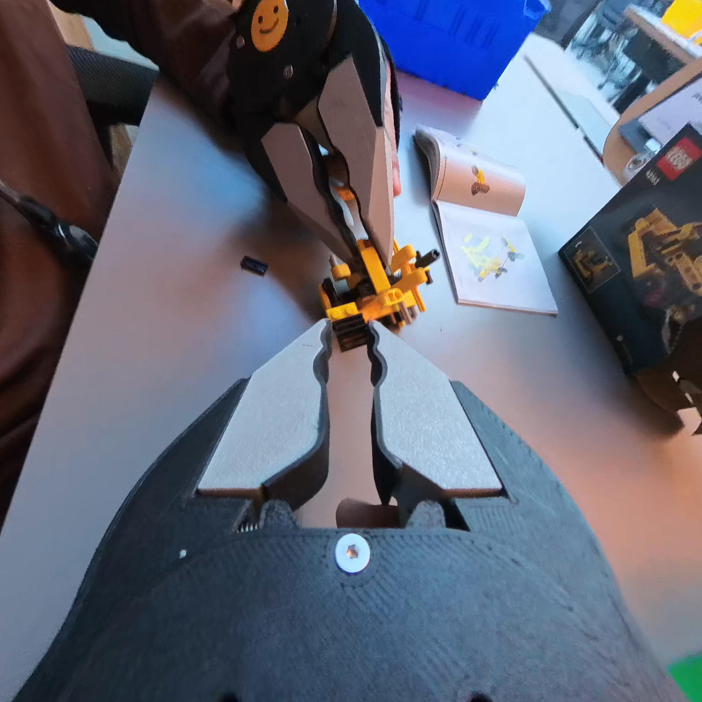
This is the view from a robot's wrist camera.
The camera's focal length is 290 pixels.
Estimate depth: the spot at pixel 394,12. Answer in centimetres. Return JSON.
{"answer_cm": 34.7}
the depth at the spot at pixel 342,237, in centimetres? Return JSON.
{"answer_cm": 16.1}
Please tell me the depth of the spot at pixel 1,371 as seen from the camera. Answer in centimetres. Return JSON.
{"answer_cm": 17.6}
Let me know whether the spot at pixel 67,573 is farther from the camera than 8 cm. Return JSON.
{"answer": true}
